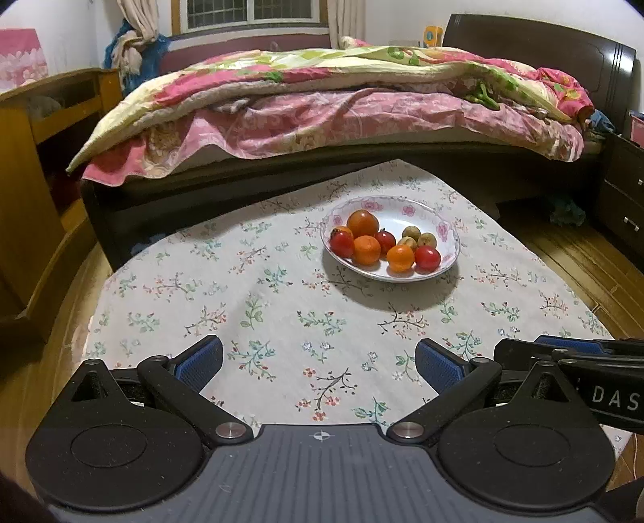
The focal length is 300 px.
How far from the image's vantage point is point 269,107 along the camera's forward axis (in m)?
0.43

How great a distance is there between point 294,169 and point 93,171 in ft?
1.11

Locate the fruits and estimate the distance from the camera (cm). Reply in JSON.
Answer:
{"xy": [375, 246], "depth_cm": 36.2}

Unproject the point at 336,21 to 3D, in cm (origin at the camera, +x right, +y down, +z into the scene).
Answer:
(14.5, -240.4, 214.5)

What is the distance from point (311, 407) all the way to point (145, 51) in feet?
9.57

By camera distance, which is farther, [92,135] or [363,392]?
[92,135]

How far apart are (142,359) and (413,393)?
0.907 ft

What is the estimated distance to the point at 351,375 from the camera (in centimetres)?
27.1

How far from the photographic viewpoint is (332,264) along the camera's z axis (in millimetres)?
387

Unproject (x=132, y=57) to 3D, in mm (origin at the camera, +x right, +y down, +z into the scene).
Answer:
(-1564, -1775, 1638)

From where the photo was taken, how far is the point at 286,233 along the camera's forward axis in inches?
17.08

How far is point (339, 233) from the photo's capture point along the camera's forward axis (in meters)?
0.35

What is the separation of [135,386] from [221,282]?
290 mm

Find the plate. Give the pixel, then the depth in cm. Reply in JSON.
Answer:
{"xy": [451, 257], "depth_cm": 34.8}

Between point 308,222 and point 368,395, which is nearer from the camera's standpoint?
point 368,395

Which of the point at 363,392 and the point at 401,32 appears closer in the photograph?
the point at 363,392

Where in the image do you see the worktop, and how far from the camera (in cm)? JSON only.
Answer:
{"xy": [281, 321], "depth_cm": 32.0}

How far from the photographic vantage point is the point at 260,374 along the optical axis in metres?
0.27

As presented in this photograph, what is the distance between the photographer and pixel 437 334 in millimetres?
303

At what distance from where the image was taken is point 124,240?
16.81 inches
